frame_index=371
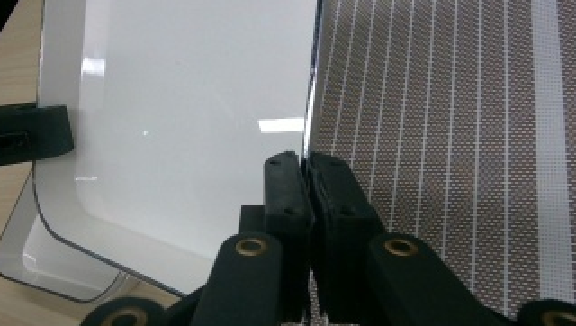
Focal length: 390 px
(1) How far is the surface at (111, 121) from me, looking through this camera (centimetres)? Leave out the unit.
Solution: 18.4
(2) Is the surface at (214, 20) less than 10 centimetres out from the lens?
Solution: no
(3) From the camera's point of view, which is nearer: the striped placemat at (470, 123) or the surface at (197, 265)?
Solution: surface at (197, 265)
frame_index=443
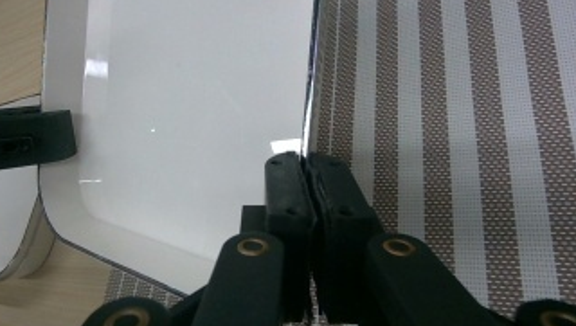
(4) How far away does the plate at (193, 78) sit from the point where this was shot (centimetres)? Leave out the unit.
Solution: 16.2
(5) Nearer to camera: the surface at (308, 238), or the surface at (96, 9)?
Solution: surface at (308, 238)
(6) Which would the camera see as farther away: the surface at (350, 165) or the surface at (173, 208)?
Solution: surface at (350, 165)
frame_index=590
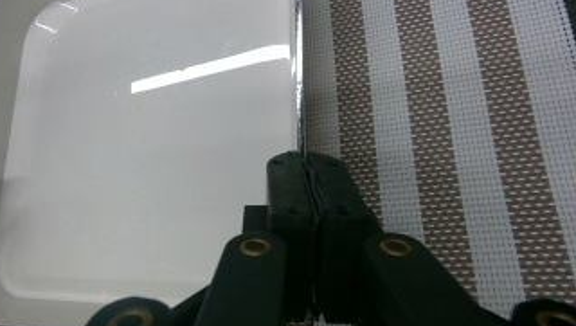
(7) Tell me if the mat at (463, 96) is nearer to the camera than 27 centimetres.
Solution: yes
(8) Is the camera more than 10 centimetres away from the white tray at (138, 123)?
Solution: yes
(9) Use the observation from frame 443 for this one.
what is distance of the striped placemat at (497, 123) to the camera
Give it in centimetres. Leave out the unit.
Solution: 17.7
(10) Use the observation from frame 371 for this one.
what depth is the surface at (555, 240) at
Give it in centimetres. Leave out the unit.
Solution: 17.2
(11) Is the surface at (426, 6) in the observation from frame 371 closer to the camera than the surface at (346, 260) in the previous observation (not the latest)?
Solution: no
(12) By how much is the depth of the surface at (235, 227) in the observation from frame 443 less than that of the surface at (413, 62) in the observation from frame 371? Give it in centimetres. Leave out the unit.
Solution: 9.3
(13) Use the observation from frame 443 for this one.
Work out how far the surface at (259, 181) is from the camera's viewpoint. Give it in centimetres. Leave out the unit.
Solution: 13.6
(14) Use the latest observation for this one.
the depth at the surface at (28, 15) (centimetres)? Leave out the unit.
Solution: 17.9
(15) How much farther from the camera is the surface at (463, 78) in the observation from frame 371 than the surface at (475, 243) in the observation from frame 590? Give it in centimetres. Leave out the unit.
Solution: 10.7
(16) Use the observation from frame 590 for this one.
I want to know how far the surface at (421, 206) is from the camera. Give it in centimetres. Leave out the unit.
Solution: 11.9
